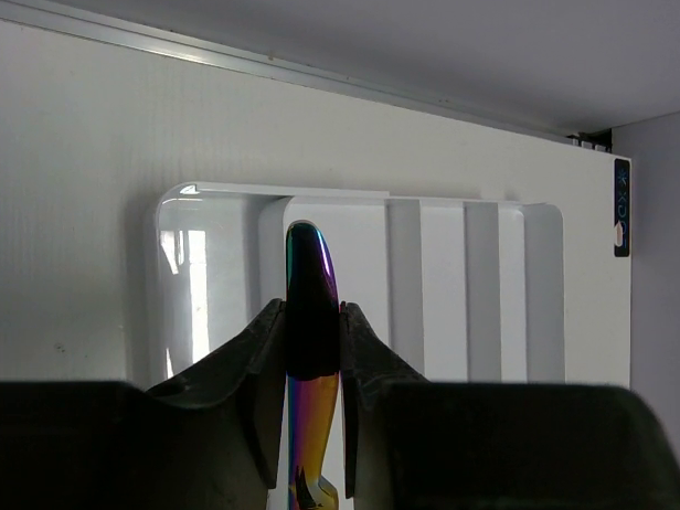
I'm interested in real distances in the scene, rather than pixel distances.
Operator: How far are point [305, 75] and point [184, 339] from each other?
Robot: roughly 191 mm
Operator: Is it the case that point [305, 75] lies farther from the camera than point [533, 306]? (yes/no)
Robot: No
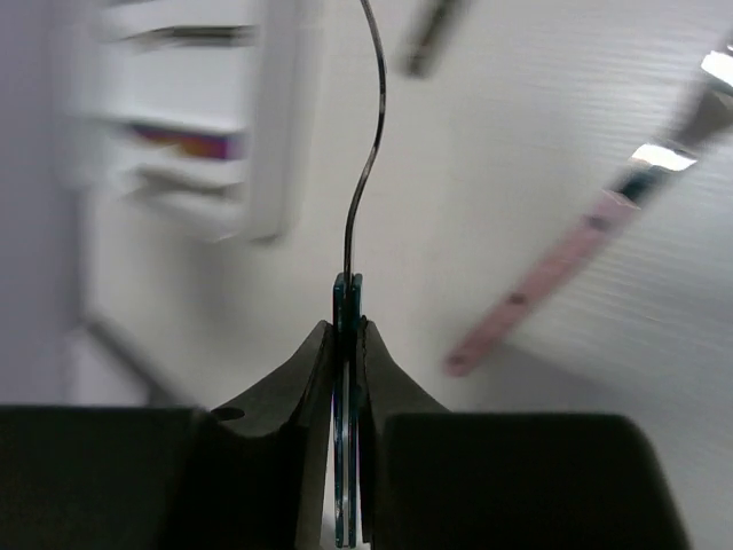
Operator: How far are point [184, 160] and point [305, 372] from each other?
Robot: roughly 337 mm
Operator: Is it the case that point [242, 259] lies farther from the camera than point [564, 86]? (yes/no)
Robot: Yes
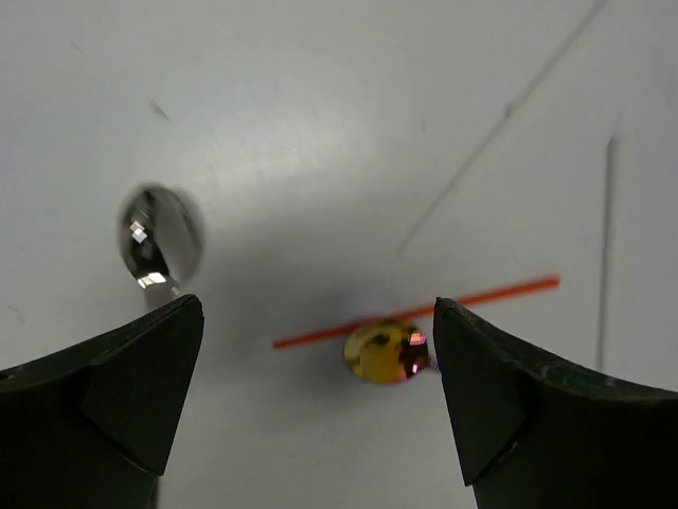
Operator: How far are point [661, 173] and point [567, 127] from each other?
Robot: roughly 76 mm
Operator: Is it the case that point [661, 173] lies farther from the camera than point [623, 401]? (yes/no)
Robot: Yes
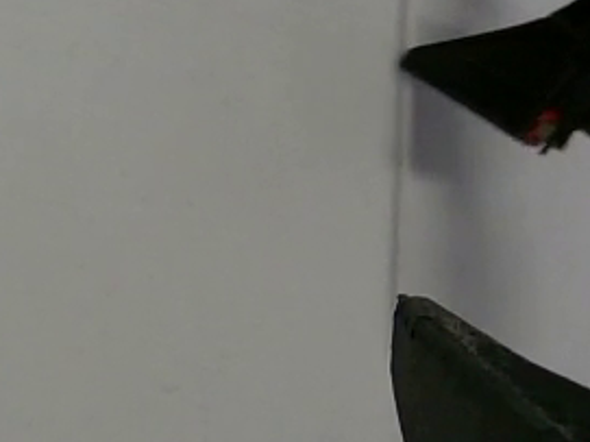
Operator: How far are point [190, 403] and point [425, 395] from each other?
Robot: roughly 275 mm
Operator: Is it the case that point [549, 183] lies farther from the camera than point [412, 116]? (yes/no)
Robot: Yes
